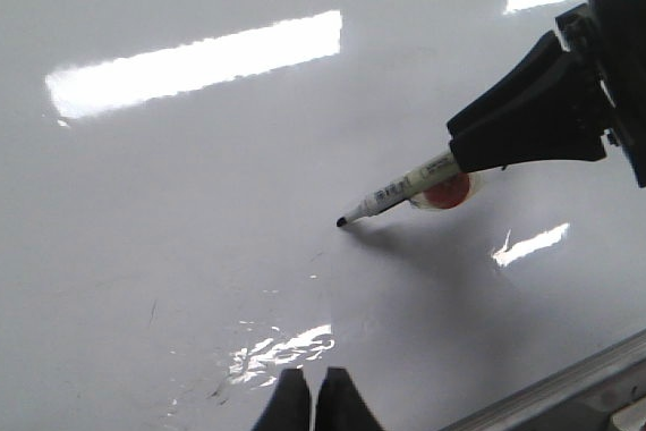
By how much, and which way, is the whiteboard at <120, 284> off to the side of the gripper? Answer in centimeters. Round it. left: 10 centimeters
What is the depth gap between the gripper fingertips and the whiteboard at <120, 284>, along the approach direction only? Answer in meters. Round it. 0.18 meters
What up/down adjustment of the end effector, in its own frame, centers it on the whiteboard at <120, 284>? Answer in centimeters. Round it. down: 5 centimeters
